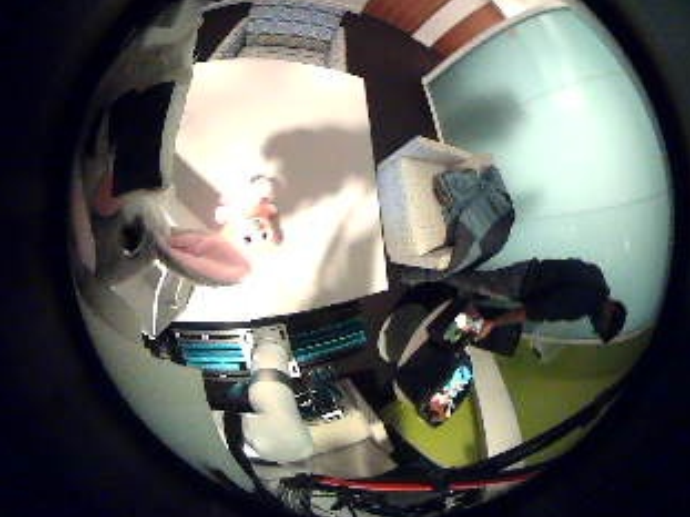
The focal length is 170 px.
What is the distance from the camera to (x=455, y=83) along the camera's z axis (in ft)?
3.527

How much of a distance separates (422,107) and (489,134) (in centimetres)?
108.6

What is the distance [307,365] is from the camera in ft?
1.623

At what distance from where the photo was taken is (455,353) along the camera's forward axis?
77.4 cm

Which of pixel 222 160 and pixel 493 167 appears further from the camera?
pixel 493 167

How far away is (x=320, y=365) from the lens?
1.665ft

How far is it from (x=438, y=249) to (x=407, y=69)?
9.873ft

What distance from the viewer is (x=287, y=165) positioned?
382mm

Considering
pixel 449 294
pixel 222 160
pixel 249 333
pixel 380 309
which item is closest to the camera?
pixel 222 160

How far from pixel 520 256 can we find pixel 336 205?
197.6 centimetres

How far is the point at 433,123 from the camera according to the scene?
1660mm

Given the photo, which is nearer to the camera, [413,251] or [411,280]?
[413,251]

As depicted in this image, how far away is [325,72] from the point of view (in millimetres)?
360

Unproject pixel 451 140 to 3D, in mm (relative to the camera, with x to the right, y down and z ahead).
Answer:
(1423, -1533, 1564)

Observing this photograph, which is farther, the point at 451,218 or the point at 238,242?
the point at 451,218

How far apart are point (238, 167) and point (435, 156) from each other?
118.1cm

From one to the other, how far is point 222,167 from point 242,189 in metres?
0.139

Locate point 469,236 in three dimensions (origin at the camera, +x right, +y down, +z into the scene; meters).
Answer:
(0.801, -0.109, 0.891)

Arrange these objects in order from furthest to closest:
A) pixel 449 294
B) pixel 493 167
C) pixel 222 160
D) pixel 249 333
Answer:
pixel 449 294
pixel 493 167
pixel 249 333
pixel 222 160

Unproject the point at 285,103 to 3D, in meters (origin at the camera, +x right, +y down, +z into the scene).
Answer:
(-0.203, -0.443, 0.346)

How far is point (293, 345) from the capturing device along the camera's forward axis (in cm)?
47.6

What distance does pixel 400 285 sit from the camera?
5.069 ft

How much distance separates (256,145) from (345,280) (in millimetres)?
438
